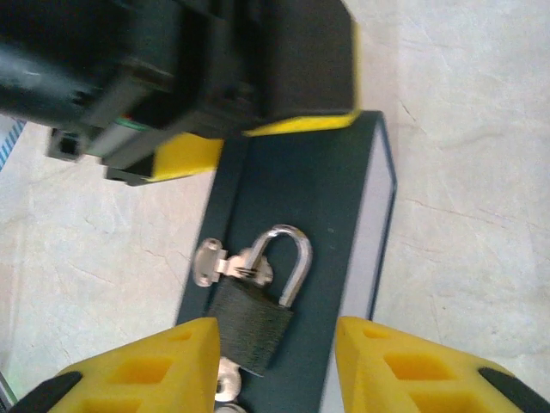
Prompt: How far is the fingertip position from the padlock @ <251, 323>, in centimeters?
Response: ~4.3 cm

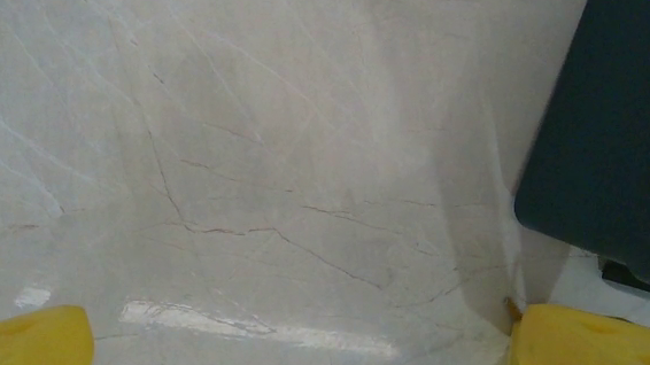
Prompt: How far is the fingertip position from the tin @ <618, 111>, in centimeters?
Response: ~15.5 cm

